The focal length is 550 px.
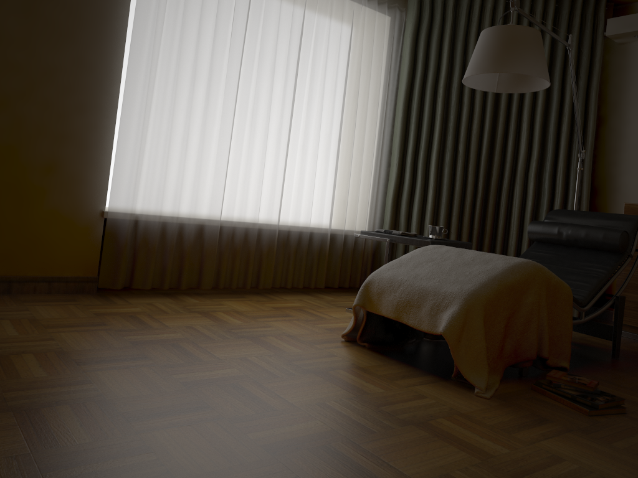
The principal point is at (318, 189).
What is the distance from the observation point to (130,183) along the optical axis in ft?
10.4

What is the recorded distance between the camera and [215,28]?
135 inches

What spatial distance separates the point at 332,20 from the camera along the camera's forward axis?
405cm

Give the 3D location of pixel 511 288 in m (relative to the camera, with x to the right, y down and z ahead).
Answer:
(0.82, 0.42, 2.34)

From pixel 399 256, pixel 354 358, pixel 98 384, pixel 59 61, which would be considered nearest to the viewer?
pixel 98 384

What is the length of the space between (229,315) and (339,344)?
0.68 metres

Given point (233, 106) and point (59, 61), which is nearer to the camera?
point (59, 61)

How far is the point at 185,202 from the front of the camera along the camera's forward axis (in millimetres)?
3415

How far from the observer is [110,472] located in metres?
1.25

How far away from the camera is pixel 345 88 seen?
4.11m

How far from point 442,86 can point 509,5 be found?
83 centimetres

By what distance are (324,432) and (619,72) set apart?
3917 mm

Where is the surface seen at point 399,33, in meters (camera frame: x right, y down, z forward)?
(0.65, -1.26, 4.44)

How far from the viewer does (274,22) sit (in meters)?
3.74

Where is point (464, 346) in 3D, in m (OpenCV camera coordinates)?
(0.57, 0.62, 2.17)

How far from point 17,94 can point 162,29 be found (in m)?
0.88

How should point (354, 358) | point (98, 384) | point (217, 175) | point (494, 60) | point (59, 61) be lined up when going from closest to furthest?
point (98, 384) < point (354, 358) < point (494, 60) < point (59, 61) < point (217, 175)

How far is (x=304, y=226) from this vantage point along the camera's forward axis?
13.0ft

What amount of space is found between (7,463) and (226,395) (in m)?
0.69

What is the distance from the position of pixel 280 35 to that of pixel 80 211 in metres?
1.74

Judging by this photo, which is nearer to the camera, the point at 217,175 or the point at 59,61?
the point at 59,61

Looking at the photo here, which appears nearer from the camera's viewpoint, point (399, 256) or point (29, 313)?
point (29, 313)

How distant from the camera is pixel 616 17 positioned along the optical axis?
4360 mm
